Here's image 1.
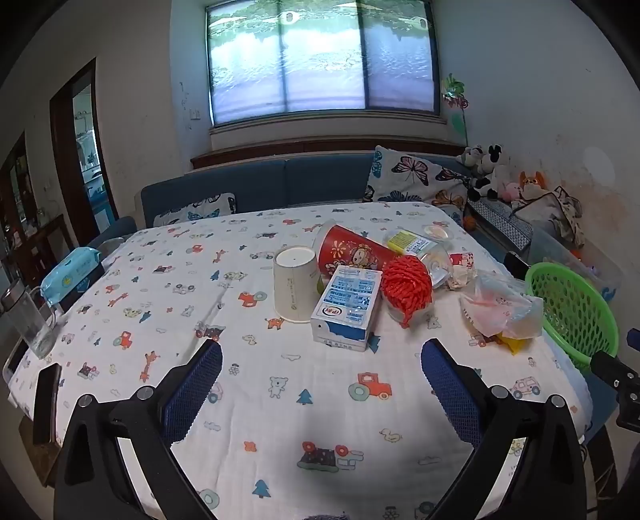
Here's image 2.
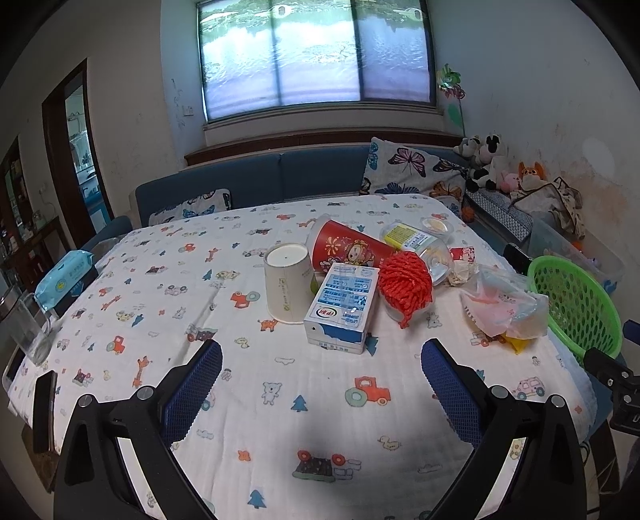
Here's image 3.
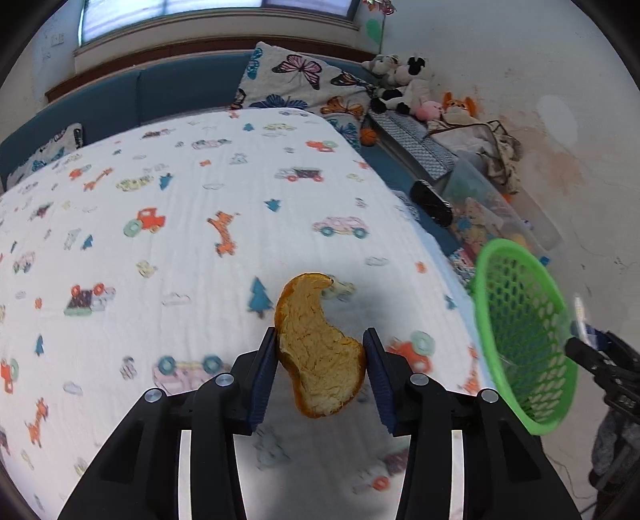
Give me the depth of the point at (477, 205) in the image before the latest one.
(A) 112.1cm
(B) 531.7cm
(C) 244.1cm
(A)
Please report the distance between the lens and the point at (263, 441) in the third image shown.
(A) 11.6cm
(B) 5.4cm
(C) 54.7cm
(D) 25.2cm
(A)
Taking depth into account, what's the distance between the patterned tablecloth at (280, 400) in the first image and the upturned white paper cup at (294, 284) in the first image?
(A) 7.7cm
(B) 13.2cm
(B)
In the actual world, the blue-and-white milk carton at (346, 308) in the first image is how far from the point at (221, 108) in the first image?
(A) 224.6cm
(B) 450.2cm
(A)
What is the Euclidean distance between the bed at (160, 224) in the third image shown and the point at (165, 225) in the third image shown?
0.6cm
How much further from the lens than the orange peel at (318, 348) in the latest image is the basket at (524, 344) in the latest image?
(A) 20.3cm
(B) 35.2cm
(A)
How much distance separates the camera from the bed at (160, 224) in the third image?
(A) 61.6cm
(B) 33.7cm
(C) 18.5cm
(C)
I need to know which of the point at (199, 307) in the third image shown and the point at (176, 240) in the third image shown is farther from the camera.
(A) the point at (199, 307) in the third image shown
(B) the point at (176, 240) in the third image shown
(B)
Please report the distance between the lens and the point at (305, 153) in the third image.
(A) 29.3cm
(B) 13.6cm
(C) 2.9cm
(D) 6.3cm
(A)
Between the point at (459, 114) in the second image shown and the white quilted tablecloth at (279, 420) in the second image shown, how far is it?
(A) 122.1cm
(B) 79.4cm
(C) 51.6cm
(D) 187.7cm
(D)
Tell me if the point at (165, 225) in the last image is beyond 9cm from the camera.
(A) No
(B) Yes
(B)
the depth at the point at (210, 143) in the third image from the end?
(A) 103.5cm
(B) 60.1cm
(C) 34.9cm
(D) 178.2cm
(D)
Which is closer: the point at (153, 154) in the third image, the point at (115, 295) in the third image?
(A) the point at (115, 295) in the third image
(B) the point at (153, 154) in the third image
(A)
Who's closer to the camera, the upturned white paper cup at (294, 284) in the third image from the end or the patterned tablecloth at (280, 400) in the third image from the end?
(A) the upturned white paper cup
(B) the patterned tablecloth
(B)
